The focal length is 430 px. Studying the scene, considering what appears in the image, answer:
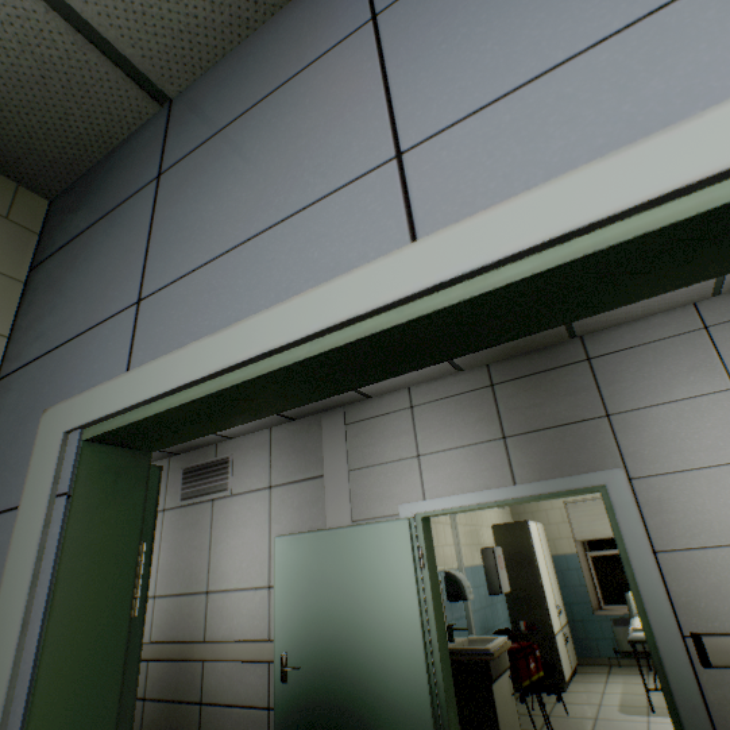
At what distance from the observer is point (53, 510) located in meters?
1.08

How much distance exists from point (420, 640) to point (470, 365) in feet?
7.57

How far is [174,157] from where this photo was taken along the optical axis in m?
1.39

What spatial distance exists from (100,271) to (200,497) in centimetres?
461

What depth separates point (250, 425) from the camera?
5.01 m

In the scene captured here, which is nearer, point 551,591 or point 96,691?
point 96,691

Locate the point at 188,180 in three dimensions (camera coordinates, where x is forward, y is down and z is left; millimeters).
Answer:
(1286, -553, 529)

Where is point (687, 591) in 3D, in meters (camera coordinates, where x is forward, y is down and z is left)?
(2.80, 1.46, -2.09)

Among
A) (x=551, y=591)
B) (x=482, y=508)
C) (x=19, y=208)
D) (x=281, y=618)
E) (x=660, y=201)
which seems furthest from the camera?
(x=551, y=591)

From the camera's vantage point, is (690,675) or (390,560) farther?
(390,560)

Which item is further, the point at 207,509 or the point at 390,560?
the point at 207,509

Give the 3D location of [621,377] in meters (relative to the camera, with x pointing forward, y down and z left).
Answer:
(3.40, 0.09, -2.02)

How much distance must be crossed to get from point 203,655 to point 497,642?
301cm

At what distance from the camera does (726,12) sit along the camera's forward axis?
59cm

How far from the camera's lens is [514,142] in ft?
2.33

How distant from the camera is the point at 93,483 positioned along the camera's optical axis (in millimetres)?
1123

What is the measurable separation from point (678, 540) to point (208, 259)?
11.2ft

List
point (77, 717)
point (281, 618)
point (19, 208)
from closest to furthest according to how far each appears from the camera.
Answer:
point (77, 717) < point (19, 208) < point (281, 618)

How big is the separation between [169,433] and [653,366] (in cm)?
349

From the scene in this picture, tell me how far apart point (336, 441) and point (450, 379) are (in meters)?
1.37

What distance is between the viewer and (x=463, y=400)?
402 cm

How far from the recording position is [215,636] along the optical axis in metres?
4.63

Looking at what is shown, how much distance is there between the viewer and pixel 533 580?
246 inches
